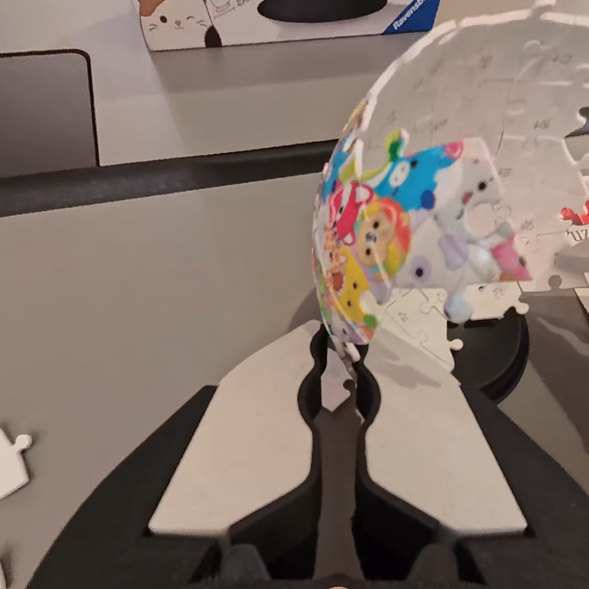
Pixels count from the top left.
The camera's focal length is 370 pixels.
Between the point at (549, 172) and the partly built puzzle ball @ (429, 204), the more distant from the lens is the point at (549, 172).
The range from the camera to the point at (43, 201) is 220 mm.
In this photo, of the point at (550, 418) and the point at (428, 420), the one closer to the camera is the point at (428, 420).
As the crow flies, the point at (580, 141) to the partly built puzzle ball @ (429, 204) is 252 mm.
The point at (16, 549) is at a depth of 142 mm.
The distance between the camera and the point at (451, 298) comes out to 71 mm.
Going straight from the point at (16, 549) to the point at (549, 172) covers 252 mm.
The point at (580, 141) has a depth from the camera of 238 mm.
